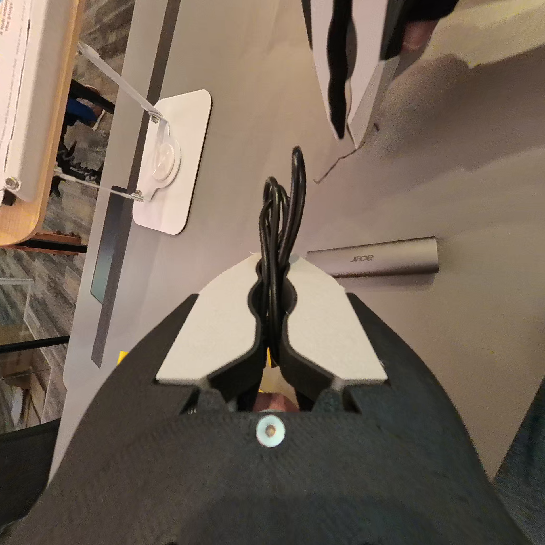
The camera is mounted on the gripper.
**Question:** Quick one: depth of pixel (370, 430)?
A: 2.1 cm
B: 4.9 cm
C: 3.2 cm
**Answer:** B

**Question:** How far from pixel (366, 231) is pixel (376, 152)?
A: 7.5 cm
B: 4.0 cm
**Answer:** A

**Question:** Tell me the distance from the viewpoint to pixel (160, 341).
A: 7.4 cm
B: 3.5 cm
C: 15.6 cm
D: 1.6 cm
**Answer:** A

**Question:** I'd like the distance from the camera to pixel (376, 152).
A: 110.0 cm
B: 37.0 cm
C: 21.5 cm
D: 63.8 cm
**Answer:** C

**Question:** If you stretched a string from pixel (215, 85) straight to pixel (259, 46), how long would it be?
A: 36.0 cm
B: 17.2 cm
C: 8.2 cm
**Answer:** C

